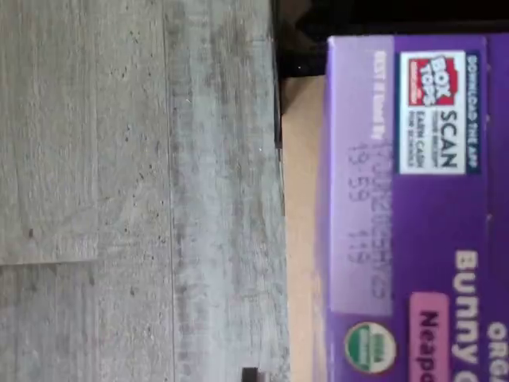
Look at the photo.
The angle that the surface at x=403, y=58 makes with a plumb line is 85 deg.
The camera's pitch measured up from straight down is 7 deg.
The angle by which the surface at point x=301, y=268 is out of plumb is 65 deg.
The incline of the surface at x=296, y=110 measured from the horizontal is 4 deg.
